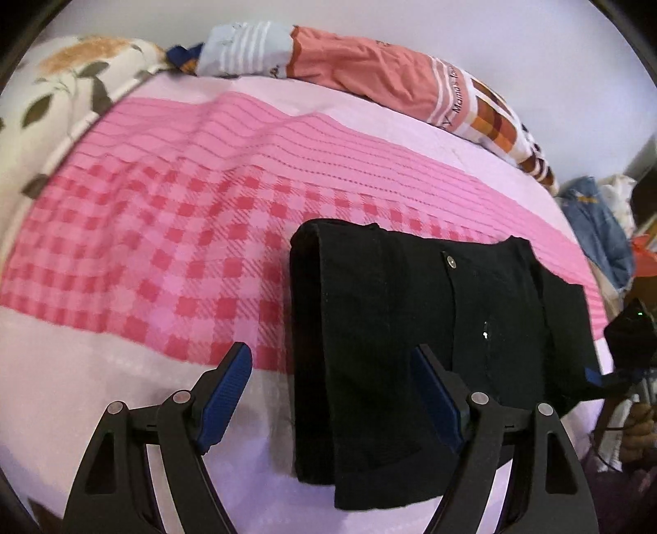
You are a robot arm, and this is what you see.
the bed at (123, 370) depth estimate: 8.6 cm
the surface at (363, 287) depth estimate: 12.2 cm
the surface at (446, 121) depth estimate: 38.6 cm
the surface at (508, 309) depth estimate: 18.8 cm
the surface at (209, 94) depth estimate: 23.9 cm
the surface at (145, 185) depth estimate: 15.2 cm
